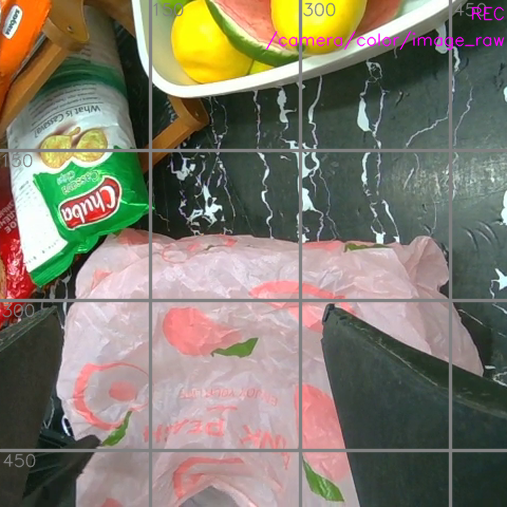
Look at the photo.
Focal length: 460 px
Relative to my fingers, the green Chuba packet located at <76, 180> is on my left.
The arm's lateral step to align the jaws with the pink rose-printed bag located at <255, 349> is 1.8 inches right.
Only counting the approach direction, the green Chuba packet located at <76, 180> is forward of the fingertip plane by 8.9 inches.
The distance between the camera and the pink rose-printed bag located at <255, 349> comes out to 13.4 inches.
